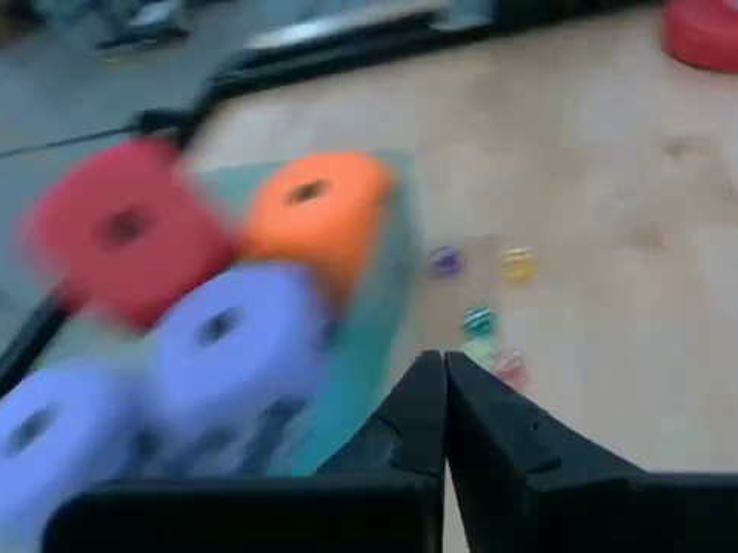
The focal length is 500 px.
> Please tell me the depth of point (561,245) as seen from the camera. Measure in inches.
11.7 in
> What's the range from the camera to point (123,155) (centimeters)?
26.3 cm
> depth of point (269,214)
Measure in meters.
0.275 m
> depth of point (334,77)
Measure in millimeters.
554 mm
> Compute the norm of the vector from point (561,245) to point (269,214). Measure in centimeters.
17.3 cm
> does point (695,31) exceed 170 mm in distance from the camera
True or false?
true
